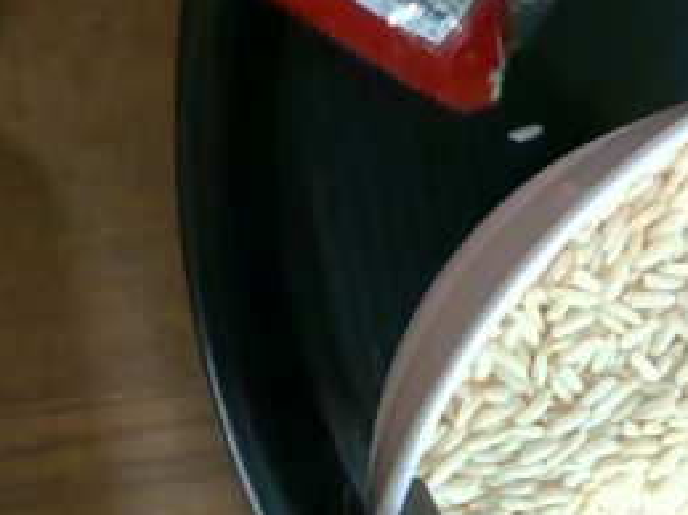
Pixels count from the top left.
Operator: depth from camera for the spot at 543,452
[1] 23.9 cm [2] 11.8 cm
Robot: 2
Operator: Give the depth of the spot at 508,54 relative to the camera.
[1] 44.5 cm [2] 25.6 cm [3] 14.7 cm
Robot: 3
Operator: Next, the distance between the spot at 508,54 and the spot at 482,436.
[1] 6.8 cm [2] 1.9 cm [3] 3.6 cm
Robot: 1
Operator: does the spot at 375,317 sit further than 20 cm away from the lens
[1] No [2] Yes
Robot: 1
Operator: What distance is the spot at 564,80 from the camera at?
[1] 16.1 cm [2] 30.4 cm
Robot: 1
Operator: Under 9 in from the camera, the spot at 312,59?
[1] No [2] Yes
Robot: 2
